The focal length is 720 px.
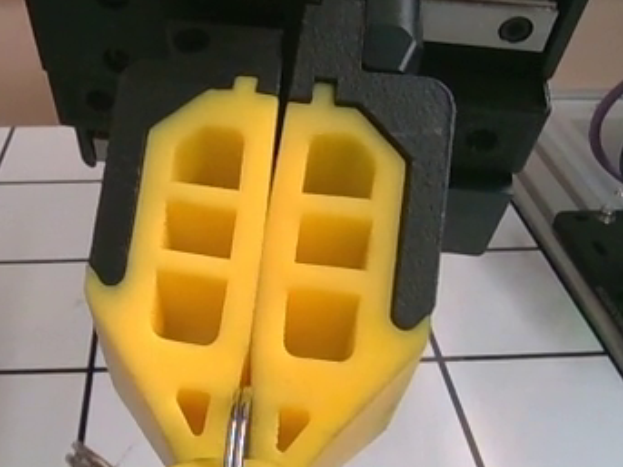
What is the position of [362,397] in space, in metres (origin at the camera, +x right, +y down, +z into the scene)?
(0.007, 0.023, 0.102)

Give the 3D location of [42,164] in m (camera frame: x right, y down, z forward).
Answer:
(-0.220, -0.057, 0.566)

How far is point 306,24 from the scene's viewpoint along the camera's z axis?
119 millimetres

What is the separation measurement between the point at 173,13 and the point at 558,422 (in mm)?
341

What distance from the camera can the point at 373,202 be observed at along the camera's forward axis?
0.362 feet

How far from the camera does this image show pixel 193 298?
0.354ft

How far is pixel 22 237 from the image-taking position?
19.20 inches

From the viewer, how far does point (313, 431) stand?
10.0cm

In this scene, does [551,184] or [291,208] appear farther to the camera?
[551,184]

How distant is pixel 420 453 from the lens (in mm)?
371

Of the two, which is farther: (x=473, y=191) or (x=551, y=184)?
(x=551, y=184)

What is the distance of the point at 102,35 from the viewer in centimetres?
13.1

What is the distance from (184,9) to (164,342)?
0.197 feet

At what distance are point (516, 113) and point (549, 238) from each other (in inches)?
16.01

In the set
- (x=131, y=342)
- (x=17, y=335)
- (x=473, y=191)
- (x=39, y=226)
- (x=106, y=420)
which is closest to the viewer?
(x=131, y=342)

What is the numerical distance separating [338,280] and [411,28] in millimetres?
45

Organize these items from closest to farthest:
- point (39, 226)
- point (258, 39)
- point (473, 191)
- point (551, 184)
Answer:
1. point (258, 39)
2. point (473, 191)
3. point (39, 226)
4. point (551, 184)

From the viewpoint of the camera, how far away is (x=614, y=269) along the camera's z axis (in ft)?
1.620

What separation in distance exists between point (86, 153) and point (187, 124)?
69 mm

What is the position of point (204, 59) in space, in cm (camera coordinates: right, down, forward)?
(-1.8, -2.9, 11.8)

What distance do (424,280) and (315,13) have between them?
0.156 ft

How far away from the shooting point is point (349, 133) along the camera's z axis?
0.372 ft

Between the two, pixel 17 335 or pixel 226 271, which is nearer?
pixel 226 271
